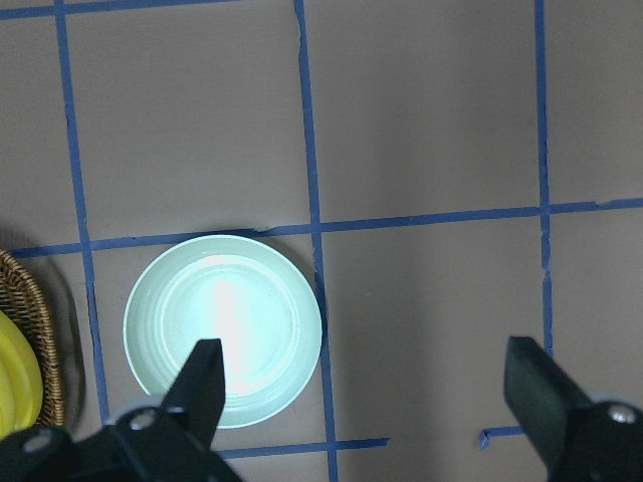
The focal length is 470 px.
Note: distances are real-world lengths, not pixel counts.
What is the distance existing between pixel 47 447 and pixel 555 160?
0.50m

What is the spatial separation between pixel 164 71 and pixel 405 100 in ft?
0.80

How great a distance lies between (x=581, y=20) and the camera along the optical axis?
1.556 ft

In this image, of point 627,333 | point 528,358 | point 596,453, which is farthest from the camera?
point 627,333

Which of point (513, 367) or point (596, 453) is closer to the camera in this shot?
point (596, 453)

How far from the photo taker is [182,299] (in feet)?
1.59

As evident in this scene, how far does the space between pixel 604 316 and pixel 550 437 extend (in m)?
0.46

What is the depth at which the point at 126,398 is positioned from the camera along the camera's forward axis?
0.50 meters

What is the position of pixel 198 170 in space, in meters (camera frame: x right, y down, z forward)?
(-0.134, -0.070, 0.480)

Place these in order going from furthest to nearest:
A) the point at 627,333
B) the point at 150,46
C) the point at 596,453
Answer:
the point at 627,333 → the point at 150,46 → the point at 596,453

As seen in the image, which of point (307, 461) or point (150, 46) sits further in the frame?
point (307, 461)

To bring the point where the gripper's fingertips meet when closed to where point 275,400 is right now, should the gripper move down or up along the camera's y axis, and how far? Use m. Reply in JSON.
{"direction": "down", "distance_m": 0.128}

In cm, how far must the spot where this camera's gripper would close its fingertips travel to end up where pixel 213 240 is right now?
33.5

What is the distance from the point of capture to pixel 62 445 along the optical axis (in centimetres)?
9.3

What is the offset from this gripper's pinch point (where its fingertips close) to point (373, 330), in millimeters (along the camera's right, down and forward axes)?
(35, 59, 338)

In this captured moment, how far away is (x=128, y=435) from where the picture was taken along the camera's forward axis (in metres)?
0.09

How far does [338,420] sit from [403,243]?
203mm

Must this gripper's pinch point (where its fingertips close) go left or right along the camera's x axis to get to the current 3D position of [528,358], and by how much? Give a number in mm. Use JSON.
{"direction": "right", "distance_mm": 43}

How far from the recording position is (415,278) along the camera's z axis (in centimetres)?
49.3

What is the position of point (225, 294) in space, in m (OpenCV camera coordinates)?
(-0.107, 0.058, 0.485)

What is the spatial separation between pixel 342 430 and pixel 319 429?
0.078ft

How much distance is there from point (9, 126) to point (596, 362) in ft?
2.17

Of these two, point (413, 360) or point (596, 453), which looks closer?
point (596, 453)

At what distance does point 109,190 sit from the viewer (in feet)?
1.57

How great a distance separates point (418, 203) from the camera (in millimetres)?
486

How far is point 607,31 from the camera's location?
476mm

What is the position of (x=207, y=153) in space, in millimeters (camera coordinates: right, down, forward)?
(-124, -87, 479)
